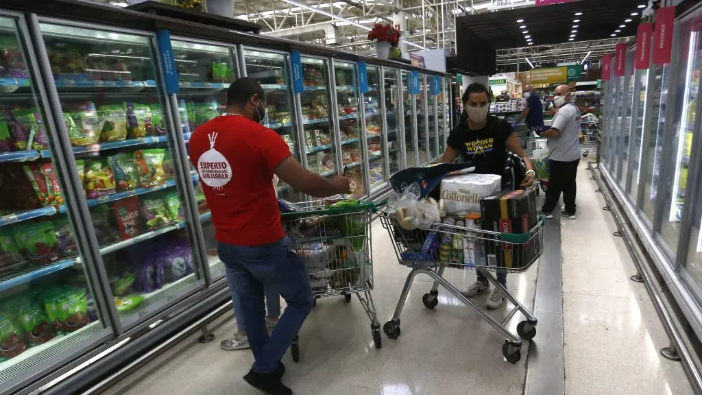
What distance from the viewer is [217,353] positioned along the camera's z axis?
8.92 ft

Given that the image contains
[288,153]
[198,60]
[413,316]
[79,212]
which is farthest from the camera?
[198,60]

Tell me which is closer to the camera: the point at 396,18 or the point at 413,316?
the point at 413,316

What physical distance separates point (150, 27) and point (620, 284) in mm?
4052

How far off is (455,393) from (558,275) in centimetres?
185

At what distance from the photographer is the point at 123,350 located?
246 centimetres

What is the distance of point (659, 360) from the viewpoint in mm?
2283

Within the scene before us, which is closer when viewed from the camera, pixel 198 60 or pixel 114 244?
pixel 114 244

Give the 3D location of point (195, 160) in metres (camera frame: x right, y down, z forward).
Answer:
(-0.80, -0.19, 2.03)

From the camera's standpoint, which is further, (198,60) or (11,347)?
(198,60)

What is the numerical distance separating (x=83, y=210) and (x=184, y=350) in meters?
1.18

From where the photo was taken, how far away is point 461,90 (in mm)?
15211

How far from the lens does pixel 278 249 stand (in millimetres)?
2080

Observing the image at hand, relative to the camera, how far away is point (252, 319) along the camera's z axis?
2.23 m

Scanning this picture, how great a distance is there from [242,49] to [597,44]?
87.1ft

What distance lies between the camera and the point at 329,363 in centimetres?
251

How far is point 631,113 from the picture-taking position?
5.31 m

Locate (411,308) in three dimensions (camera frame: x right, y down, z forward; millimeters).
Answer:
(472, 868, 3066)

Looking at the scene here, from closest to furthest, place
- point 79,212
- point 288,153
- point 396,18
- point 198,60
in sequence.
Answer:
point 288,153 < point 79,212 < point 198,60 < point 396,18

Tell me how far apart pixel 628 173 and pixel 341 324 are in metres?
4.16

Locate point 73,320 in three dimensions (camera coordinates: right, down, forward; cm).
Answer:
(-173, 76, 245)

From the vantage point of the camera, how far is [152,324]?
2.67 m

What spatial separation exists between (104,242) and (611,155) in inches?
279
